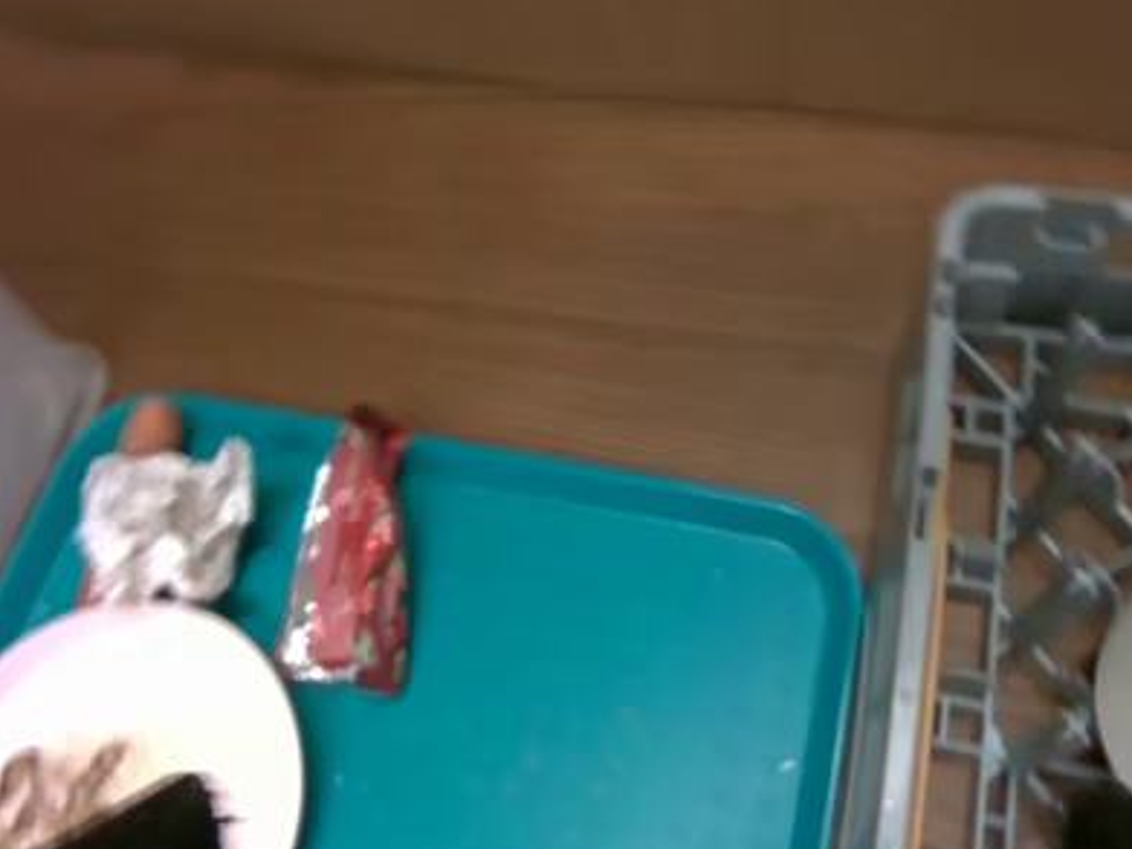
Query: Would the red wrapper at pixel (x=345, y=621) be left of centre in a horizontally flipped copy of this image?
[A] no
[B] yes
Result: A
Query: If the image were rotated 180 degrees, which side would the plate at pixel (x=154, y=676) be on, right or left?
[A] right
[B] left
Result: A
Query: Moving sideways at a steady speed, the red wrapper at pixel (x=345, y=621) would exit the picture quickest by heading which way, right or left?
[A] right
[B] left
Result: B
